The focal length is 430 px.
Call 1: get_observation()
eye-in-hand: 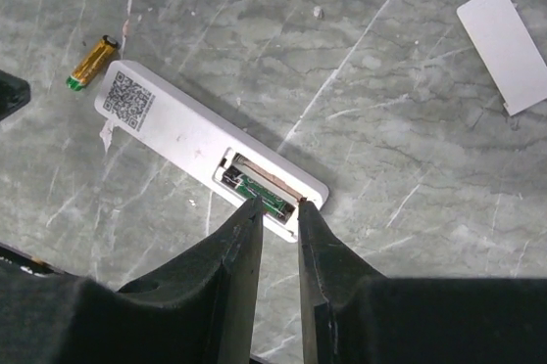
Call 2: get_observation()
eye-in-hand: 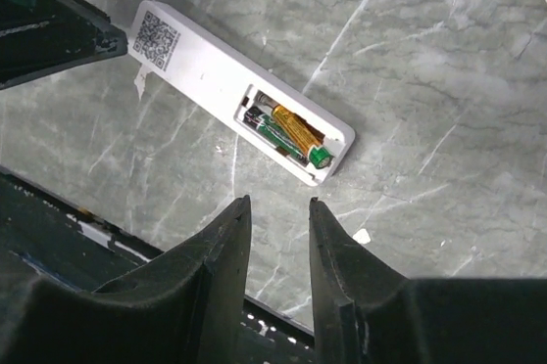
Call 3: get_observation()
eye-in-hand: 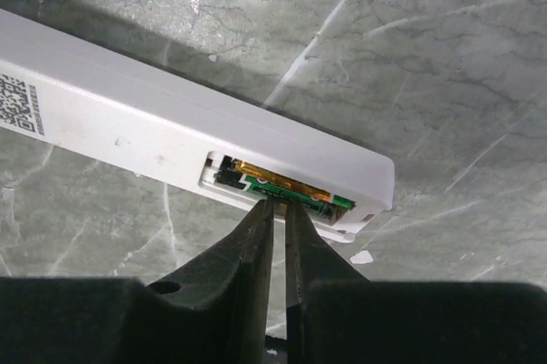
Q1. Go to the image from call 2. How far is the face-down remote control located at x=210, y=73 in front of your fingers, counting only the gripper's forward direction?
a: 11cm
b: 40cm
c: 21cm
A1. a

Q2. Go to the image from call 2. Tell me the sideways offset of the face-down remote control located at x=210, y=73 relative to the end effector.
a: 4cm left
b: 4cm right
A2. a

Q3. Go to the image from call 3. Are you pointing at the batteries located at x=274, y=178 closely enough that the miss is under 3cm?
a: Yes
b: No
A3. a

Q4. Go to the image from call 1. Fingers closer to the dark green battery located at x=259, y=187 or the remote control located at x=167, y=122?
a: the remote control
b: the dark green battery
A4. b

